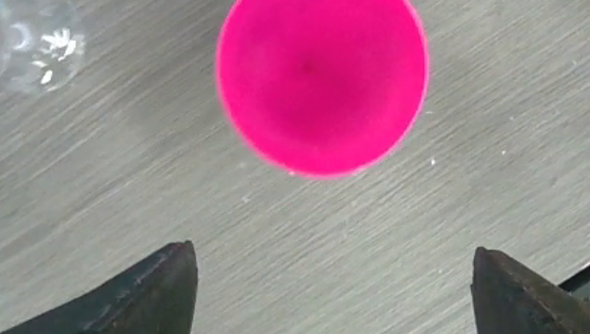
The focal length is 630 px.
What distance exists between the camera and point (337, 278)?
16.87 inches

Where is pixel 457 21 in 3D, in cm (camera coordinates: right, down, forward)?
(10.6, -9.5, 40.4)

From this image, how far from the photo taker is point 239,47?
0.267 metres

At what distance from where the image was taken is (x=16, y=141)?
15.96 inches

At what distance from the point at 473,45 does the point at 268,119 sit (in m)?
0.188

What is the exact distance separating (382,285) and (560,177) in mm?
144

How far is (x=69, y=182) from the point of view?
1.348ft

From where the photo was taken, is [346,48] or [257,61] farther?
[346,48]

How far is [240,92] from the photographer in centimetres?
26.6

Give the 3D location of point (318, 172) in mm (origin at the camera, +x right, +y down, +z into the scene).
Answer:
(10, 2, 249)

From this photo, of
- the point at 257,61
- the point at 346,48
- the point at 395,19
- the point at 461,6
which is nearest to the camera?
the point at 395,19

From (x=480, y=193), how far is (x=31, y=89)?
0.297m

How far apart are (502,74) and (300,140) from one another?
0.636ft

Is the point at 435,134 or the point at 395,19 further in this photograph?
the point at 435,134

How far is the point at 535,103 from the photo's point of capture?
1.359ft

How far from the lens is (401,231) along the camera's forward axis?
425 mm

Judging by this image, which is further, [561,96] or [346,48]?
[561,96]

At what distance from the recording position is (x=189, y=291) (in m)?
0.145

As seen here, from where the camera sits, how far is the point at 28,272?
0.419 m

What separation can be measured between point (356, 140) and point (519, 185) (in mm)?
199

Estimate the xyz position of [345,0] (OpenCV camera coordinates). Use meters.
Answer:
(0.023, -0.073, 0.279)

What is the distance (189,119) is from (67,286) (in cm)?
13.7

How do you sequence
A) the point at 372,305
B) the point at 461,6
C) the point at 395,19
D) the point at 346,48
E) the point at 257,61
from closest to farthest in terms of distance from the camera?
the point at 395,19 → the point at 257,61 → the point at 346,48 → the point at 461,6 → the point at 372,305
